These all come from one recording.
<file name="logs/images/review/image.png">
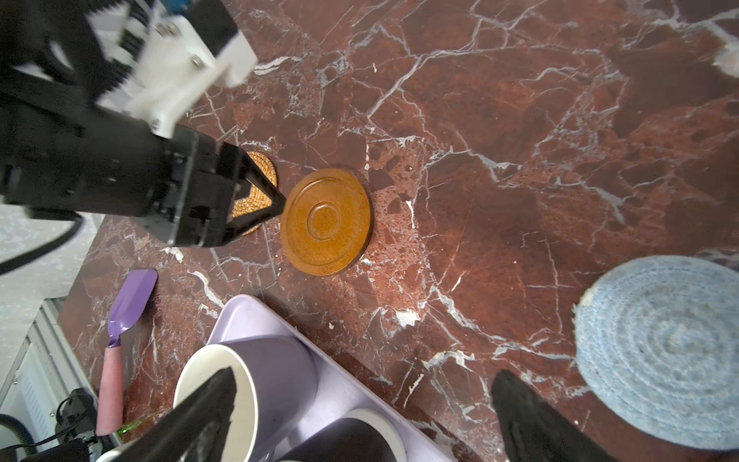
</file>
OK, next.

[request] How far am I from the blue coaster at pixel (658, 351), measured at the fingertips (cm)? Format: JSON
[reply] {"answer_cm": 20.6}
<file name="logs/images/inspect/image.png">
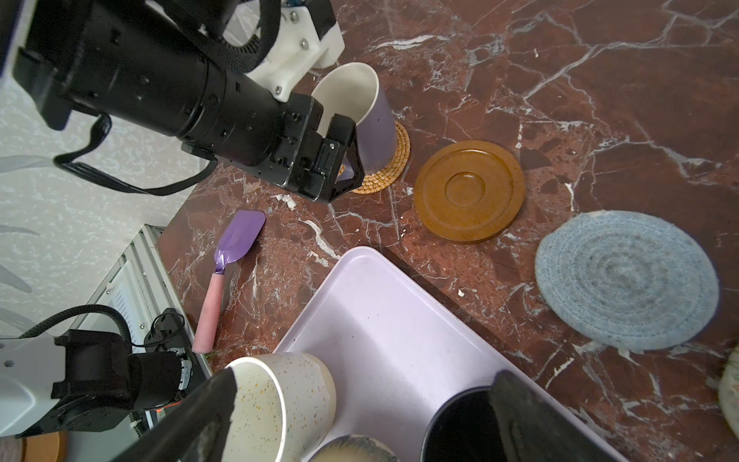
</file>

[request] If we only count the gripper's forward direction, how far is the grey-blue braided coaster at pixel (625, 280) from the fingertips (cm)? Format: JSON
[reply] {"answer_cm": 10.5}
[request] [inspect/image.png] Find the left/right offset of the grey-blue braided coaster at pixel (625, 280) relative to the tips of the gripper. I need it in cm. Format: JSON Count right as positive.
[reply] {"right_cm": 21.5}
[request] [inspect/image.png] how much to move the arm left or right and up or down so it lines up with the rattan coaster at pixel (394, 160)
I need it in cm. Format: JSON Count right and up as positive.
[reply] {"right_cm": 4.7, "up_cm": 1.6}
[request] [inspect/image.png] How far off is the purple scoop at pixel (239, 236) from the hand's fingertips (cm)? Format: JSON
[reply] {"answer_cm": 34.4}
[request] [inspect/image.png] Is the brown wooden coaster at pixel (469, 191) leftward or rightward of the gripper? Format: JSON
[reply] {"answer": "right"}
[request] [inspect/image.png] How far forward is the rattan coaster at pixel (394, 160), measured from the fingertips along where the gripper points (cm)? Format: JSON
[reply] {"answer_cm": 26.9}
